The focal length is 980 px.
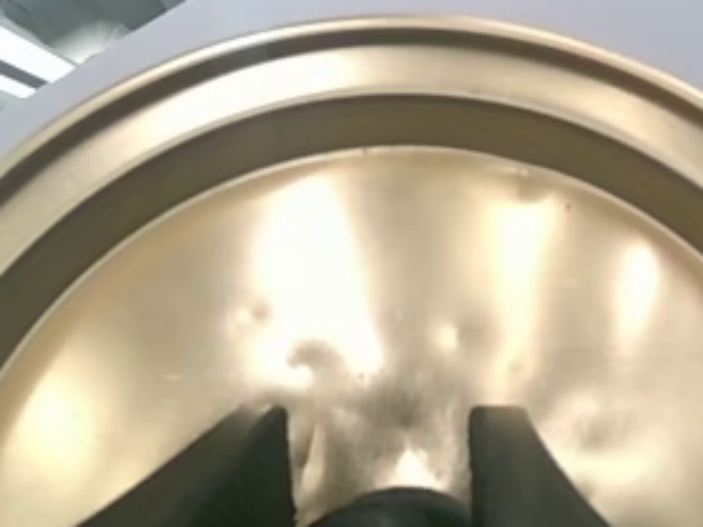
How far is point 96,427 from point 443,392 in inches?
2.02

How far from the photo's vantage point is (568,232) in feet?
0.47

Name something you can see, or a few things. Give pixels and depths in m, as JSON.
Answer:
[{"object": "golden lid", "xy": [418, 237], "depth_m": 0.147}]

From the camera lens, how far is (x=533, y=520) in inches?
3.45

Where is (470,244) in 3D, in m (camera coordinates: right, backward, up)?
(0.018, -0.146, 0.003)

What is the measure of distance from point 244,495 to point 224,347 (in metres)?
0.04

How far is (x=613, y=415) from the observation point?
0.14 metres

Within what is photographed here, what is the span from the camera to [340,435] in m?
0.14

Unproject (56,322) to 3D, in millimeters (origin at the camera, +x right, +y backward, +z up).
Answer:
(-44, -156, -9)

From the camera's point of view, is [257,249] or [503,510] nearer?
[503,510]

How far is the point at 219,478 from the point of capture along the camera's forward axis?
4.08 inches

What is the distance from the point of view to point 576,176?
0.481 ft

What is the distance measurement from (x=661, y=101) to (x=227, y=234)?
6.9 cm

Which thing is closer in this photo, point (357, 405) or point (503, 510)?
point (503, 510)

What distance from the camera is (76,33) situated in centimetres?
235.5

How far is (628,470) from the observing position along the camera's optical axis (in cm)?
13.7

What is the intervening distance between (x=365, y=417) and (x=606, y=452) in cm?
3.5
